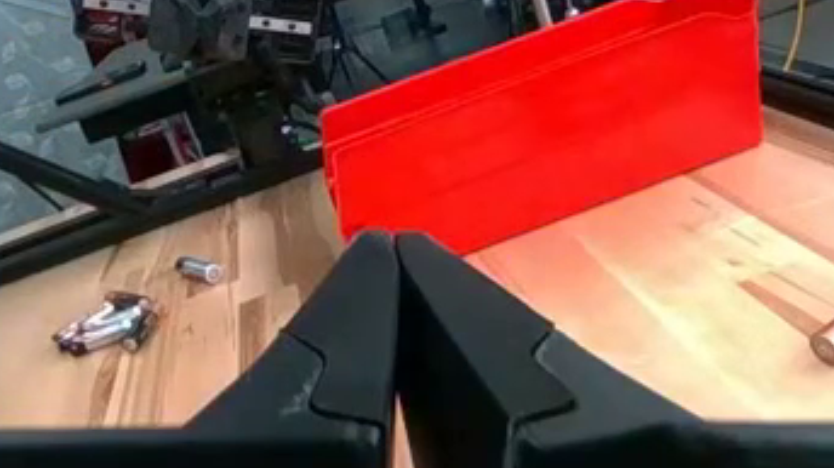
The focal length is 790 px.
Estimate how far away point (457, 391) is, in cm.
7.3
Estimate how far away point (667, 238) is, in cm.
45.3
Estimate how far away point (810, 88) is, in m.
0.538
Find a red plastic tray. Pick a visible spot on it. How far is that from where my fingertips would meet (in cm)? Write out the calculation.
Where the fingertips would meet: at (409, 269), depth ≈ 10.9 cm
Red plastic tray: at (607, 103), depth ≈ 49.2 cm
Forward = object depth - fingertip depth = 49.2 - 10.9 = 38.3 cm
Right of the fingertips ≈ 16.1 cm
Down from the fingertips ≈ -3.9 cm
Straight-line distance = sqrt(forward^2 + right^2 + down^2) = sqrt(38.3^2 + 16.1^2 + (-3.9)^2) = 41.7 cm
